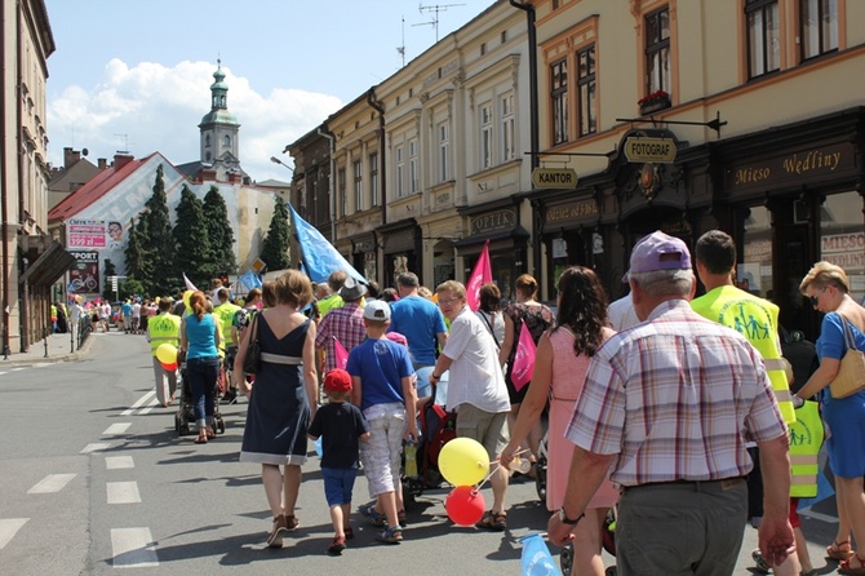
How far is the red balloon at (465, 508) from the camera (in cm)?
587.5
